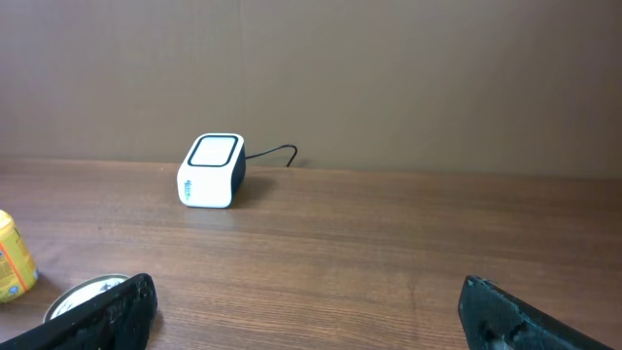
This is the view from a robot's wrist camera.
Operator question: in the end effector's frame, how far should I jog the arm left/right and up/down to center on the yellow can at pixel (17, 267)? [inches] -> left: 12.4 in, then down: 6.4 in
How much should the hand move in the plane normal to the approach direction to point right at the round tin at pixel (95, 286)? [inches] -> left: 8.4 in, then down: 6.3 in
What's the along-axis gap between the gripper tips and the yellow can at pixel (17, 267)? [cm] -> 19.1 cm
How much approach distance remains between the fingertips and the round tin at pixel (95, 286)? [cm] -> 16.3 cm
